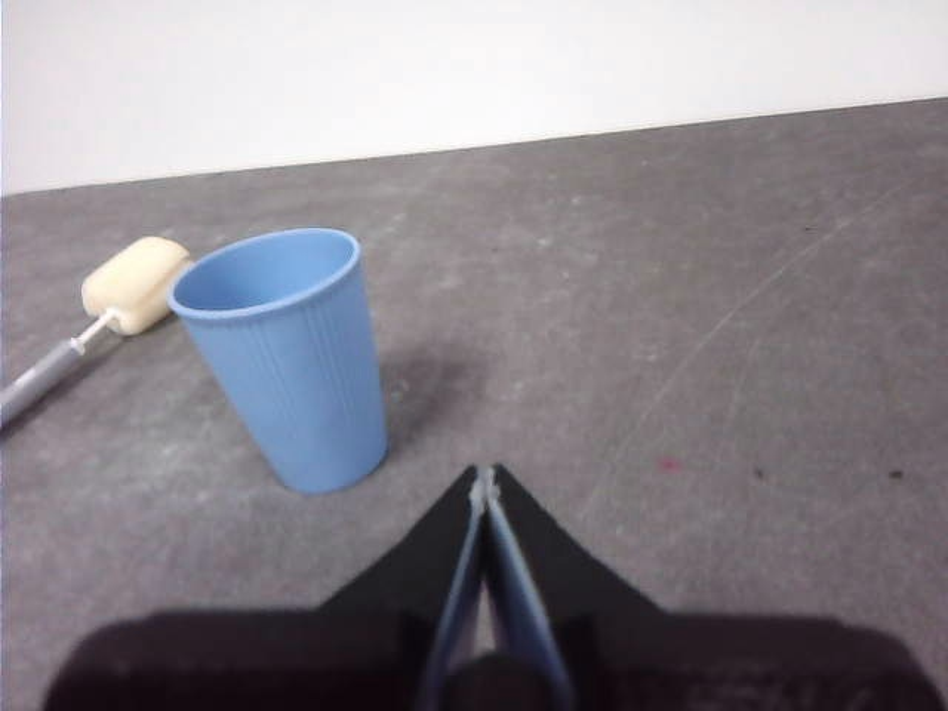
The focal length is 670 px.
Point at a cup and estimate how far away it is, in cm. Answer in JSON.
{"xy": [271, 307], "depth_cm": 25.5}
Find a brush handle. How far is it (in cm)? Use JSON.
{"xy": [51, 369], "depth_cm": 45.1}
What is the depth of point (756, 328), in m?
0.373
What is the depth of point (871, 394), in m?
0.313
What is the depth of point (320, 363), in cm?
27.8
